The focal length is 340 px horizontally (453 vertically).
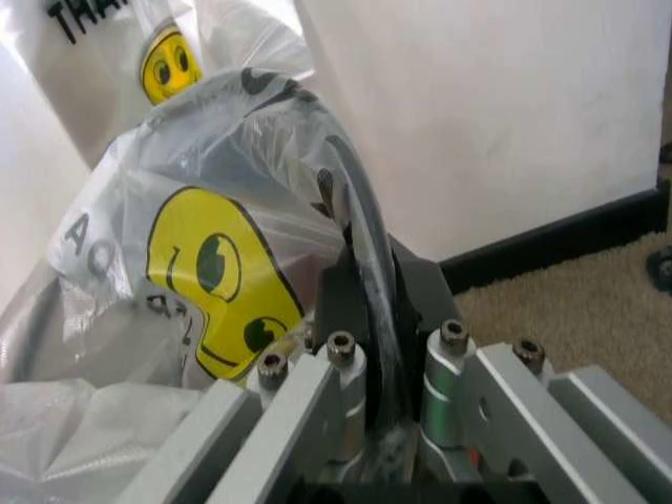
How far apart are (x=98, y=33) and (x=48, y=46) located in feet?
0.186

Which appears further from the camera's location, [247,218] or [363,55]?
[363,55]

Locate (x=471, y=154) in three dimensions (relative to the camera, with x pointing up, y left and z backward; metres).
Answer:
(0.090, -0.166, -0.410)

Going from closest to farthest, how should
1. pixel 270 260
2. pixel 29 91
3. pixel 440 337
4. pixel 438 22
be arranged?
pixel 440 337 → pixel 270 260 → pixel 438 22 → pixel 29 91

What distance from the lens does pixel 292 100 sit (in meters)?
0.120

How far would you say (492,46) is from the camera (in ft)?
1.175

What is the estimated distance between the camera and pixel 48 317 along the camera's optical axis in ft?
0.496

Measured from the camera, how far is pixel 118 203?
0.510ft

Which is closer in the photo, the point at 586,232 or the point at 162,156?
the point at 162,156

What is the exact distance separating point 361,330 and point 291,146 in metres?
0.055

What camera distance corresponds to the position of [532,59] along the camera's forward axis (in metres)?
0.360

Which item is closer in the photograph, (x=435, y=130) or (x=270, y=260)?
(x=270, y=260)

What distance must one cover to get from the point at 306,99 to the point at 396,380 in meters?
0.076

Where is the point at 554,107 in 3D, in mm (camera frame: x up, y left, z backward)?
(123, -247, -379)

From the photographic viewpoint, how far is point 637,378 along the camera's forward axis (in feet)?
1.100

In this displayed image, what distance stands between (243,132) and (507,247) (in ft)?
1.362

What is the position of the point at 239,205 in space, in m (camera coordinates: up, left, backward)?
(0.015, 0.036, -0.134)

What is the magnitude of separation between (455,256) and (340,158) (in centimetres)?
40.0

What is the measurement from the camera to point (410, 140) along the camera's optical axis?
0.408m

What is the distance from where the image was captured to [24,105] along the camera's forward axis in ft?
1.429

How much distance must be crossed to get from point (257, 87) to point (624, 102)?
42.9 centimetres

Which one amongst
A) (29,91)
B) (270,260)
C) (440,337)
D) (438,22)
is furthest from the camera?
(29,91)

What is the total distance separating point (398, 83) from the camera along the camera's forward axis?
38.3 cm
